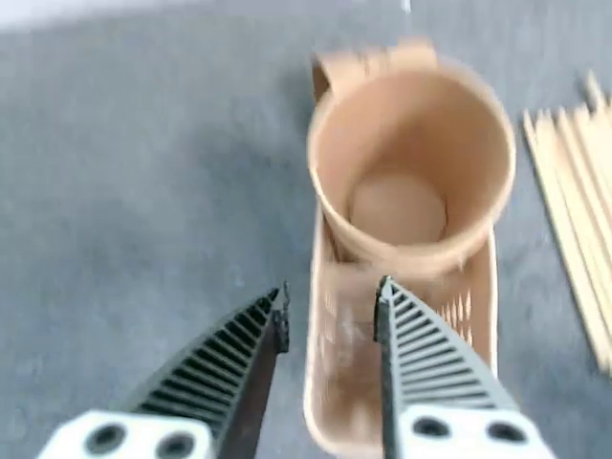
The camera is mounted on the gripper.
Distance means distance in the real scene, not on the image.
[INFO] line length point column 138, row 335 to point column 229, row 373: 27.2 cm.
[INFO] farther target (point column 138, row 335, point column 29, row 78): Point column 29, row 78.
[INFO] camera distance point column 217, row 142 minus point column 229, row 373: 28.9 cm.
